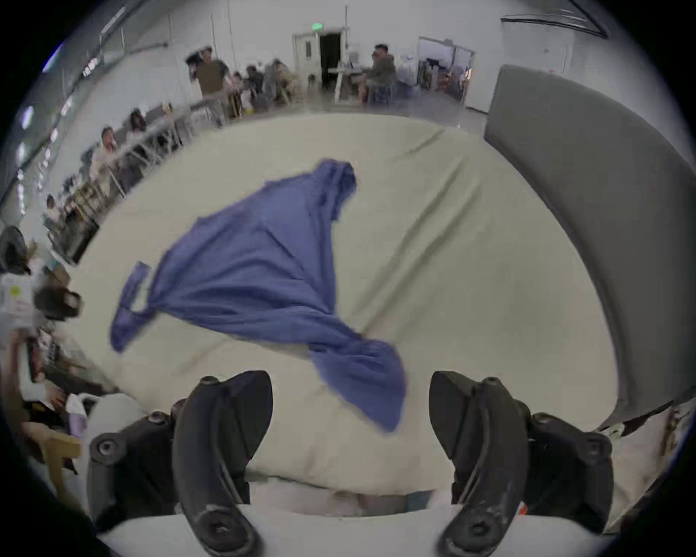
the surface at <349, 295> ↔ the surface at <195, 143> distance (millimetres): 1467
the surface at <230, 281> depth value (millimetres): 330
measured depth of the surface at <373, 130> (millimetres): 756
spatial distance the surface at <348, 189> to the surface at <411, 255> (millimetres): 235
